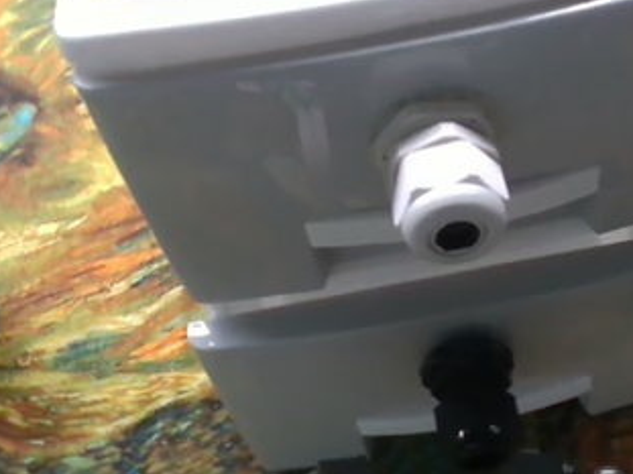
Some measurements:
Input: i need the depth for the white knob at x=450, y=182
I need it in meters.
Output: approx. 0.213 m
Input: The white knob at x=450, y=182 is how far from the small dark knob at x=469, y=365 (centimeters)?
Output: approx. 9.3 cm
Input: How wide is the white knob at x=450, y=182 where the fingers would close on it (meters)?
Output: approx. 0.027 m
